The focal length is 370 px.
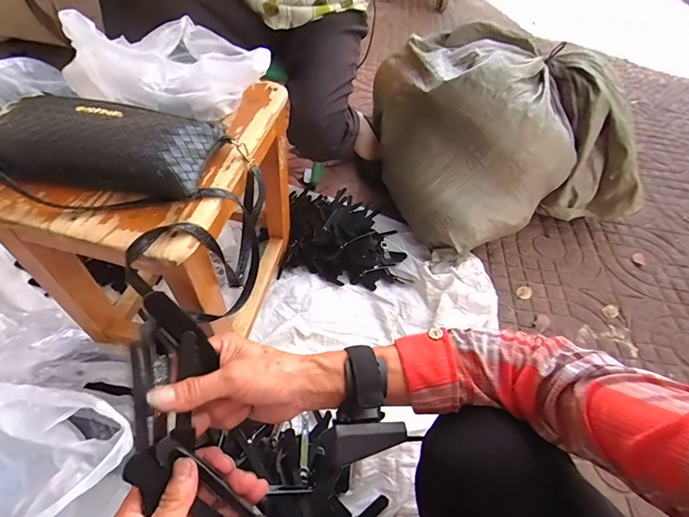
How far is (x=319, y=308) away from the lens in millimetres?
720

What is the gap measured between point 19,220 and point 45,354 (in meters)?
0.274

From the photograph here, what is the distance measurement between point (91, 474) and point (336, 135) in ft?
1.966

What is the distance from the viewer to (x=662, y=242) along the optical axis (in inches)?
42.27

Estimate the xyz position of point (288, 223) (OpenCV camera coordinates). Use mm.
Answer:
(-112, -69, 727)

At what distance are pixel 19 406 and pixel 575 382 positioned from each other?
584 millimetres

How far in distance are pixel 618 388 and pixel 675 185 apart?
1.487 meters

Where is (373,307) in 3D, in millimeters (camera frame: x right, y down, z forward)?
(61, 102, 765)

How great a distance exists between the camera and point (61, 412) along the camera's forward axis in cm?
43.0

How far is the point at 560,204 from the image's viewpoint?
98.1 cm

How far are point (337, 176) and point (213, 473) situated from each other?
0.846m

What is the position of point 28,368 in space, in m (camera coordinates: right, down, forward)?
(-0.443, 0.154, 0.514)

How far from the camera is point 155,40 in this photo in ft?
1.685

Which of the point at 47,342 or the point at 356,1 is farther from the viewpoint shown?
the point at 356,1

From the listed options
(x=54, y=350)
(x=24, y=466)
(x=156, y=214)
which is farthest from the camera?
(x=54, y=350)

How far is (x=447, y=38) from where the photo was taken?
100.2 cm

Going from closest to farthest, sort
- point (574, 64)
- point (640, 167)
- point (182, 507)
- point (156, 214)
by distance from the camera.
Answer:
point (182, 507)
point (156, 214)
point (574, 64)
point (640, 167)

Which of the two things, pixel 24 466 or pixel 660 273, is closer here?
pixel 24 466

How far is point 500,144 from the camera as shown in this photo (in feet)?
2.488

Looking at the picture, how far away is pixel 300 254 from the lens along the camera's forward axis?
774 millimetres

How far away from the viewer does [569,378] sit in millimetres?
281

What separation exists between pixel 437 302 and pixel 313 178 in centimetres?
47.1
